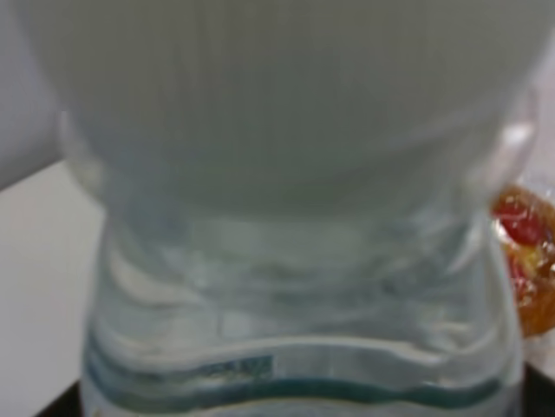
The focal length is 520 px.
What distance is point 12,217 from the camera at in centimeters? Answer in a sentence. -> The camera sees point 12,217 at a depth of 25.7 centimeters.
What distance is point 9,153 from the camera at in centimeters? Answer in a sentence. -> The depth of point 9,153 is 28.7 centimeters.
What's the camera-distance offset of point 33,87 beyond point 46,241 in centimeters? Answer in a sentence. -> From the camera, point 33,87 is more distant than point 46,241 by 5.5 centimeters.
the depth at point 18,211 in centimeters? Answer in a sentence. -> Point 18,211 has a depth from the camera of 26.1 centimeters.
